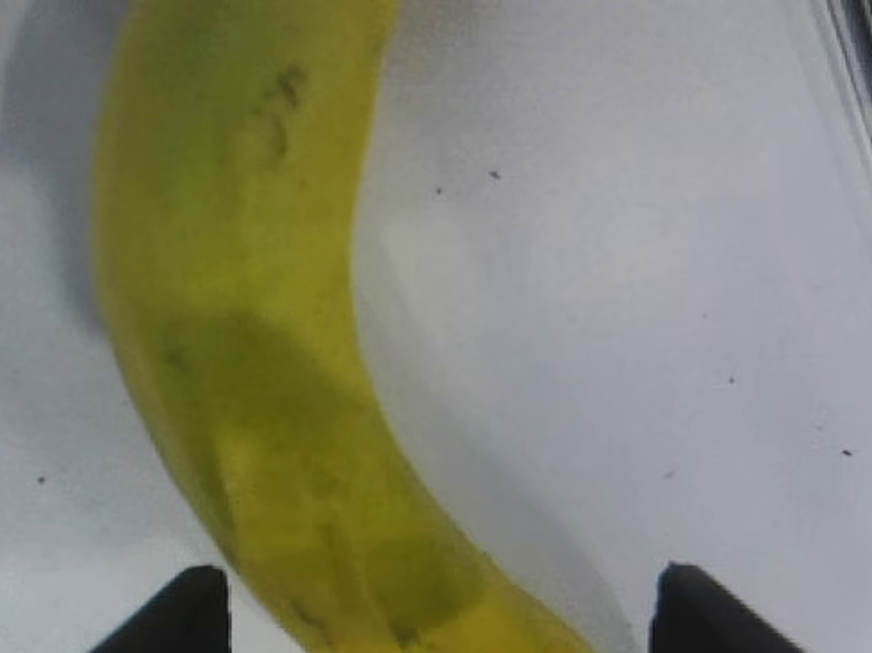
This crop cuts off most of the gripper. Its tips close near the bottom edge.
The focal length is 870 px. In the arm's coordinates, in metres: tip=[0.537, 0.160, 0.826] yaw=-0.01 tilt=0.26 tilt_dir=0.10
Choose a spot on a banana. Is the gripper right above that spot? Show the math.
Banana: at (234, 132)
Where the gripper would land: (424, 588)
Gap right in the image ≈ -0.024 m
Gap up in the image ≈ 0.065 m
Image right, in the arm's axes = (cos(yaw), sin(yaw)) = (cos(-0.01), sin(-0.01)) = (1.000, -0.010)
Image up, in the arm's axes = (-sin(yaw), cos(yaw)) = (0.010, 1.000)
Move = gap right × image right + gap up × image up = -0.024 × (1.000, -0.010) + 0.065 × (0.010, 1.000) = (-0.023, 0.065) m
Target = tip + move = (0.537, 0.160) + (-0.023, 0.065) = (0.514, 0.225) m
Length of the move = √((-0.023)² + 0.065²) = 0.069 m
Lined up (within 0.02 m)? 0.069 ≥ 0.02, so no
